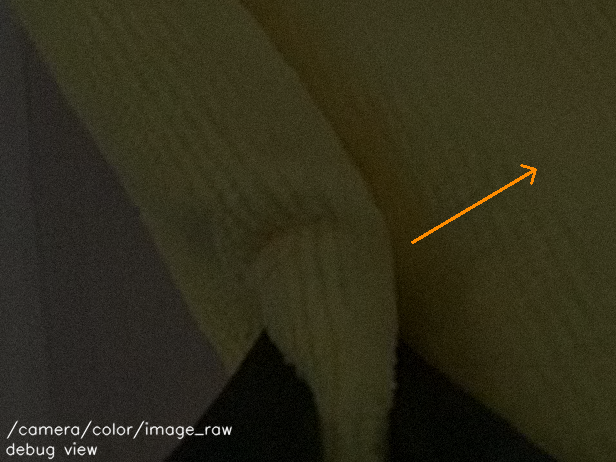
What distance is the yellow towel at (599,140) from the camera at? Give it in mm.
98 millimeters
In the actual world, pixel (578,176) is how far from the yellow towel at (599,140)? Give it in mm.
5 millimeters
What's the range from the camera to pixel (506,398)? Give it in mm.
94 millimeters
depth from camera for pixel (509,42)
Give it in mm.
105 millimeters
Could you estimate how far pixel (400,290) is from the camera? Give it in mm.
102 millimeters
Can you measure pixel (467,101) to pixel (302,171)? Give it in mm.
24 millimeters
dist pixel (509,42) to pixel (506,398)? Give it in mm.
44 millimeters
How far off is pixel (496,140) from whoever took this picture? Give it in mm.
100 millimeters
